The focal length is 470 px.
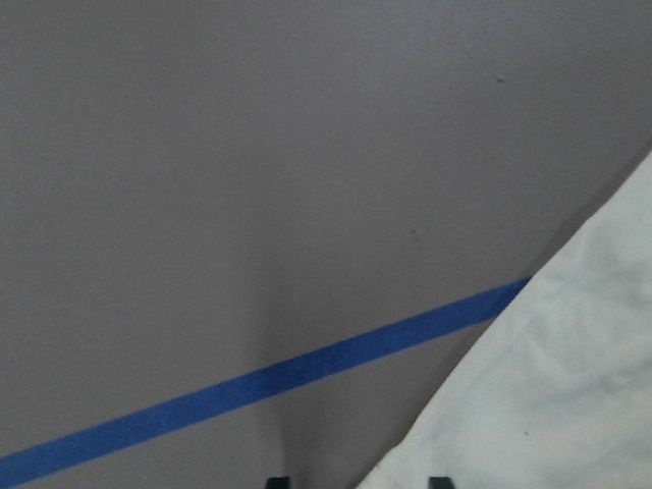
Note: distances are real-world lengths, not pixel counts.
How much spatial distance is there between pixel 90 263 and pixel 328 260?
82 mm

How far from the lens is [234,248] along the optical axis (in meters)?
0.167

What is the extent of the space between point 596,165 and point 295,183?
0.390 ft

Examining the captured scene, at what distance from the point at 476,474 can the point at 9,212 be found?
183 millimetres

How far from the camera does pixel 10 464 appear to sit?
0.152 meters

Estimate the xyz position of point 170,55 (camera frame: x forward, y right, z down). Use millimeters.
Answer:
(172, -57, -70)

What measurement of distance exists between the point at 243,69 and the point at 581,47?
0.136 m

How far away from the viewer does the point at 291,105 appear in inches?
6.90

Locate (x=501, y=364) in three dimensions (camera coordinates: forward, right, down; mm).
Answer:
(170, 63, 42)

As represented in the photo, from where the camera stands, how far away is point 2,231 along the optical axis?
0.159 metres

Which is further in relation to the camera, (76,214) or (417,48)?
(417,48)

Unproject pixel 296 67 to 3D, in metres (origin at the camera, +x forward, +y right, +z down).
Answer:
(0.177, -0.011, -0.067)

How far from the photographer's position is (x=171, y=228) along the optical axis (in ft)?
0.543

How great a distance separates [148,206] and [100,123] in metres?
0.034

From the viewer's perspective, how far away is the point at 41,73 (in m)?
0.166

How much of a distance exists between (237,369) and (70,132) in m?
0.101

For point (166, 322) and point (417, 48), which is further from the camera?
point (417, 48)

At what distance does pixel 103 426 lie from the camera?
0.512ft

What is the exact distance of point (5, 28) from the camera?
16.6 cm

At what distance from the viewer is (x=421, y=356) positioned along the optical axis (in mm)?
171
